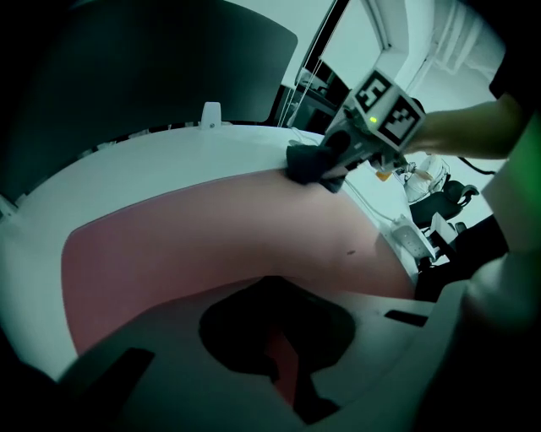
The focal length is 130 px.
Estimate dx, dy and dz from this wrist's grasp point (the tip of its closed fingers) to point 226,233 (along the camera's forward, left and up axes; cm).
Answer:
(0.7, 5.0, 3.6)

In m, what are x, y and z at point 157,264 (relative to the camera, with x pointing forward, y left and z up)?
(0.079, 0.091, -0.040)

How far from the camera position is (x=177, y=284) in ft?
0.26

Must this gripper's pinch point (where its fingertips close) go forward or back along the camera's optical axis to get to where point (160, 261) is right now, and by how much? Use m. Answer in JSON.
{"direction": "back", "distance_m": 0.029}

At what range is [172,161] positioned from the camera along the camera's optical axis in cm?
14.7

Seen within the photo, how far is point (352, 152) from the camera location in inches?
6.47

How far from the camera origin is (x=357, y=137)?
15.6 cm

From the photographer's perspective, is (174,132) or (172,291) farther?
(174,132)

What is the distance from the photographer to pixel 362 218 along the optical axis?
0.22m

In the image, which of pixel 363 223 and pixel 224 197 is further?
pixel 363 223

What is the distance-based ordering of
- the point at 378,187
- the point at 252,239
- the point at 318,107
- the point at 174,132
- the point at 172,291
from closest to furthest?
the point at 172,291 → the point at 252,239 → the point at 174,132 → the point at 378,187 → the point at 318,107

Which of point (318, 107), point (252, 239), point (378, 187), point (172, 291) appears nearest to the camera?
point (172, 291)

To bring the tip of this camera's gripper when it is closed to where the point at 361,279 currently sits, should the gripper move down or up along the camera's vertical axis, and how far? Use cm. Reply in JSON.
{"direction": "down", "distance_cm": 3.0}

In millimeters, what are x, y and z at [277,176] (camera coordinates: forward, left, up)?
(198, -11, 61)

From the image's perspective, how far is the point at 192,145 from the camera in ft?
0.59

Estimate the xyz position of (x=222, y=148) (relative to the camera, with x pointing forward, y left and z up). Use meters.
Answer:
(0.199, 0.083, 0.114)

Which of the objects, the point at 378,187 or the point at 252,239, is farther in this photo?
the point at 378,187

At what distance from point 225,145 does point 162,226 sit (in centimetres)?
17.7

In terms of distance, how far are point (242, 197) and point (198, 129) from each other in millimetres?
206

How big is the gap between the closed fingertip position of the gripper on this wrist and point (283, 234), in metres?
0.04

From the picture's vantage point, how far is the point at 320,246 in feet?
0.47

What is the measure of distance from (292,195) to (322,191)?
0.07 meters

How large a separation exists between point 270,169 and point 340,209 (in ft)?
0.45

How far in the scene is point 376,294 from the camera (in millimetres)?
134

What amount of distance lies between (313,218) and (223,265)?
0.411 feet

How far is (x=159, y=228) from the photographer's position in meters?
0.10

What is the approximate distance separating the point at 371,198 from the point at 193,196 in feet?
1.30
